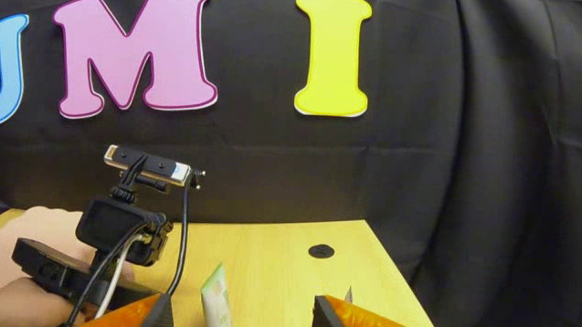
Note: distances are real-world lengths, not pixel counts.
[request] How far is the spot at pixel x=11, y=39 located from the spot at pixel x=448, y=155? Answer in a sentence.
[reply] The straight-line distance between the spot at pixel x=11, y=39 and the spot at pixel x=448, y=155 is 116.8 cm.
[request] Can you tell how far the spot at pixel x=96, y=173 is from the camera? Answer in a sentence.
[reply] From the lens, the spot at pixel x=96, y=173 is about 58.8 cm away.
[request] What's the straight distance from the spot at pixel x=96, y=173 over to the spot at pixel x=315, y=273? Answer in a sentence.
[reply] A string stretched from the spot at pixel x=96, y=173 to the spot at pixel x=315, y=273 would measure 56.0 cm.
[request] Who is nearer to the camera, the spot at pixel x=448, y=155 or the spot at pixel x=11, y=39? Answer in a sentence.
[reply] Looking at the spot at pixel x=448, y=155 and the spot at pixel x=11, y=39, the camera sits closer to the spot at pixel x=11, y=39.
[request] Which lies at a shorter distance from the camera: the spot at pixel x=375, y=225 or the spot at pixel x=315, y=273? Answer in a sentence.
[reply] Between the spot at pixel x=375, y=225 and the spot at pixel x=315, y=273, the one that comes first in depth is the spot at pixel x=315, y=273.
